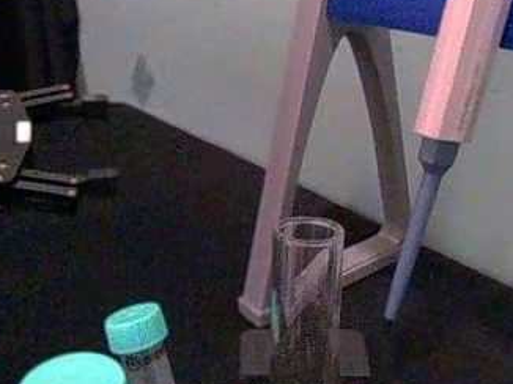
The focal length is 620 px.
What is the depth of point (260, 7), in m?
0.62
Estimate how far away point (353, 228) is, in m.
0.55
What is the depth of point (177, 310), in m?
0.45
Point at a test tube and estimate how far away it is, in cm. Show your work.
Pixel: (306, 310)
Edges: (274, 344), (333, 347)
Size in pixels = √((333 − 274)² + (347 − 344)²) = 59 px
Physical size ≈ 1.3 cm
Distance = focal length × physical size / size in pixels = 620 × 1.3 / 59 = 13.7 cm
